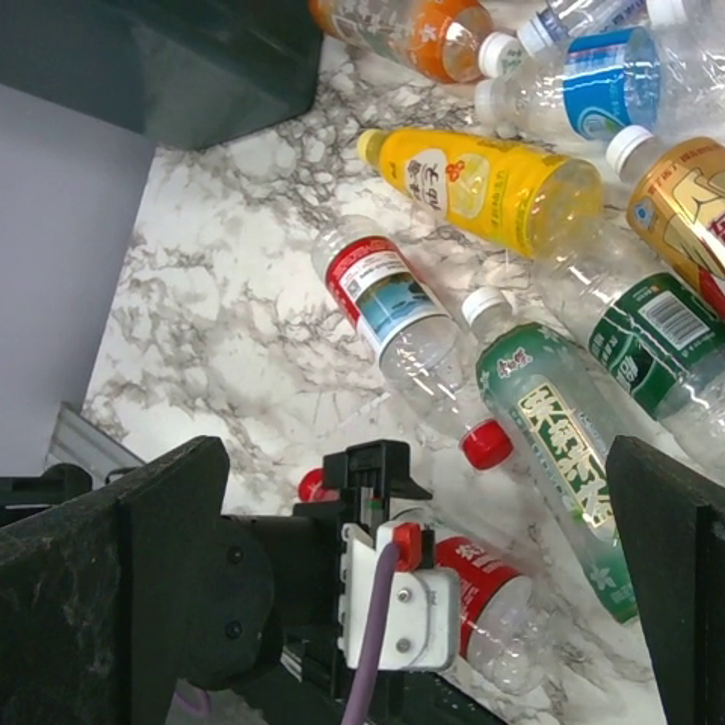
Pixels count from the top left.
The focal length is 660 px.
<question>Which direction on screen, down or up, brings the green label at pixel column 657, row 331 to the yellow bottle?</question>
<answer>Up</answer>
<question>To line up with the gripper, should the yellow bottle travel right or left across the picture?</question>
<answer>Left</answer>
<question>Moving the green label horizontally to reach the yellow bottle: right or left?</question>
<answer>Left</answer>
